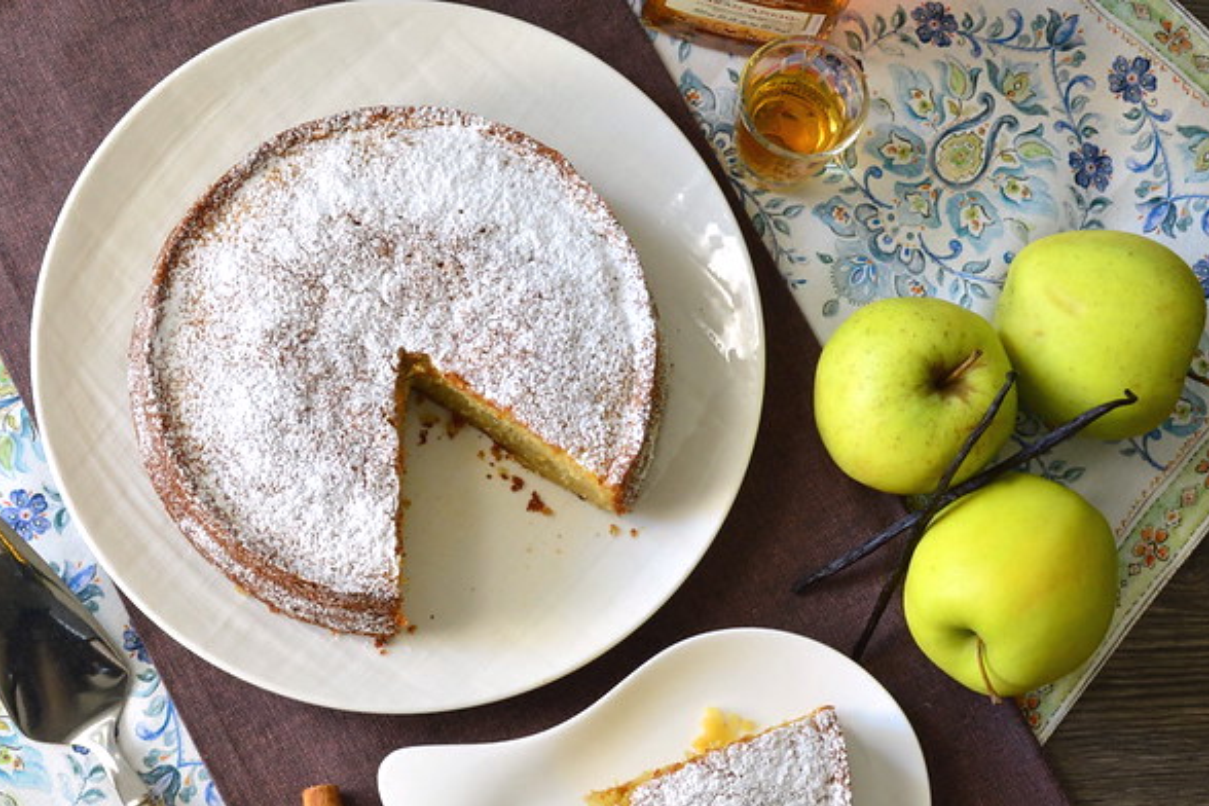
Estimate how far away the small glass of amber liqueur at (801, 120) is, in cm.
96.2
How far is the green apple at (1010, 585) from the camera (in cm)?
90.5
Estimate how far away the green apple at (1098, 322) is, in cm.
91.7
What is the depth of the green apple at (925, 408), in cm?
91.0
